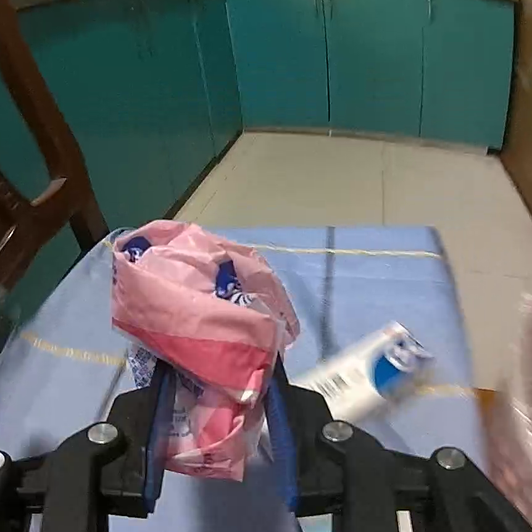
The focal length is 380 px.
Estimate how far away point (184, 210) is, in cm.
131.1
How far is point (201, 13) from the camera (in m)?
1.20
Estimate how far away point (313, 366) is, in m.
0.28
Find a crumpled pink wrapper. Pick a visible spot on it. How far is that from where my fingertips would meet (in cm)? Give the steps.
Where the fingertips would meet: pixel (224, 370), depth ≈ 12.9 cm
Crumpled pink wrapper: pixel (195, 320), depth ≈ 11.5 cm
Forward = object depth - fingertip depth = 11.5 - 12.9 = -1.4 cm
Right of the fingertips ≈ -0.9 cm
Down from the fingertips ≈ -2.0 cm
Distance = √(forward² + right² + down²) = √((-1.4)² + (-0.9)² + (-2.0)²) = 2.6 cm
